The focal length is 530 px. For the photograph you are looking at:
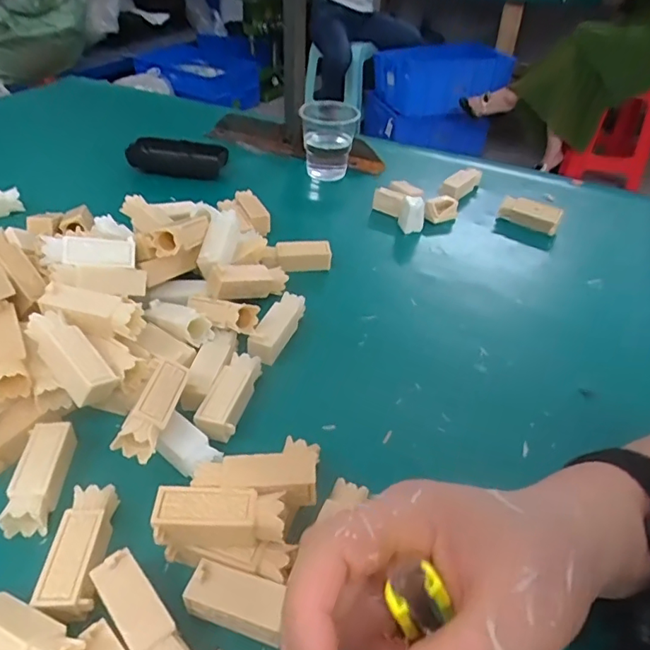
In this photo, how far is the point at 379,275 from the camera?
458mm

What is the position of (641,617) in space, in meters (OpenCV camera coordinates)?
(0.129, 0.119, 0.216)

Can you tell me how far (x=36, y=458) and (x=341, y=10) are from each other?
2.30 meters

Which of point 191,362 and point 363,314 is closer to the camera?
point 191,362

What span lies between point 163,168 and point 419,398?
0.41 meters

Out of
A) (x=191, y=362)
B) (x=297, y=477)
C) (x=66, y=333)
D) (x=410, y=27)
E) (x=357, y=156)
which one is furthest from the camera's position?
(x=410, y=27)

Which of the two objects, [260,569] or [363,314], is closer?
[260,569]

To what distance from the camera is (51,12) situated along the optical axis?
2133 mm

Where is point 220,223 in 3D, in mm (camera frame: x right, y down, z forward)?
(-87, -84, 438)

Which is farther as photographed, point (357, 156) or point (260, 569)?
point (357, 156)

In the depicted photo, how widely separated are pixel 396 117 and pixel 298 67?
4.703 ft

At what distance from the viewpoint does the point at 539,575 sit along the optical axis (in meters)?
0.16

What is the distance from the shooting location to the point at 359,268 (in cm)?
47.5

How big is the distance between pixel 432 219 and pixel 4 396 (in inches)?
16.20

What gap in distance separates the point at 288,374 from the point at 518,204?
31.9 cm

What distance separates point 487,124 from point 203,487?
1.91 meters

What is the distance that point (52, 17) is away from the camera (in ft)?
7.04

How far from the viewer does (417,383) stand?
0.38m

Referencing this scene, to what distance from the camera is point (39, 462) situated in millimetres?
288

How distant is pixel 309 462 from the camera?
27.4cm

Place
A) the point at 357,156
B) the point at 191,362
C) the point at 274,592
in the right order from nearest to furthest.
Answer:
1. the point at 274,592
2. the point at 191,362
3. the point at 357,156

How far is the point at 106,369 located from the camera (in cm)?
31.2

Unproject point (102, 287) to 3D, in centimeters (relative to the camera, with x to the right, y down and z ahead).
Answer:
(-15.4, -2.6, 36.7)
